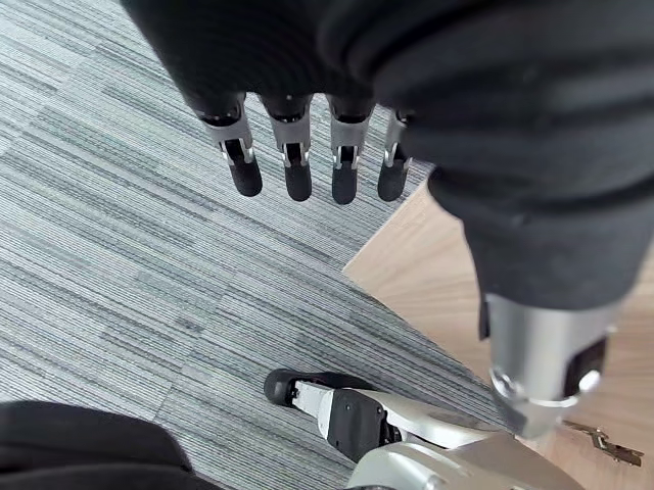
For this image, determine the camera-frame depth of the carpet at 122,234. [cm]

54.9 cm

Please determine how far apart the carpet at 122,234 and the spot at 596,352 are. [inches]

25.8 in

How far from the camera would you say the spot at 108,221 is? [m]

0.551 m

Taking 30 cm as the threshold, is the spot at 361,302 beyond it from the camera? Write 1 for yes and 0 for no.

1

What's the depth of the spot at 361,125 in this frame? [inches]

5.7 in

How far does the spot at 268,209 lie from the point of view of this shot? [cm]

60.5 cm

